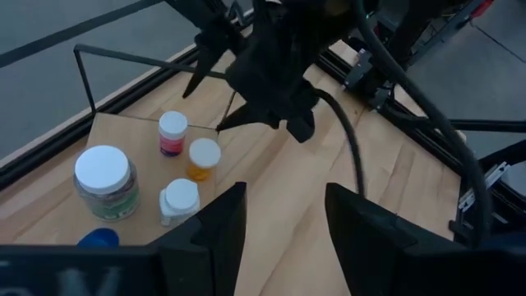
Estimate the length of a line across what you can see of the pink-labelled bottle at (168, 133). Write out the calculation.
True size ~ 3.5 cm
Edges: (159, 133), (185, 133)
Apparent size = 185 - 159 = 26 px
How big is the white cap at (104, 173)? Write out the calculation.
True size ~ 5.2 cm
Edges: (91, 147), (113, 190)
Apparent size = sqrt((113 - 91)**2 + (190 - 147)**2) = 48 px
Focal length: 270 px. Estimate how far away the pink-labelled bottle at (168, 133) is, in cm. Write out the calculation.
Distance = focal length * true size / apparent size = 270 * 3.5 / 26 = 36.3 cm
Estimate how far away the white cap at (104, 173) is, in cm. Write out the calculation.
Distance = focal length * true size / apparent size = 270 * 5.2 / 48 = 29.2 cm
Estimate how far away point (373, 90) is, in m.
0.727
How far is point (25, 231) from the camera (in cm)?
35.5
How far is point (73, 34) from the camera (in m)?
1.526
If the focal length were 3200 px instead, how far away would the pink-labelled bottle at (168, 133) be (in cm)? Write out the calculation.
Distance = focal length * true size / apparent size = 3200 * 3.5 / 26 = 430.8 cm
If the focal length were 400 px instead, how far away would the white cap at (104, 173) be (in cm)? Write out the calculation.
Distance = focal length * true size / apparent size = 400 * 5.2 / 48 = 43.3 cm
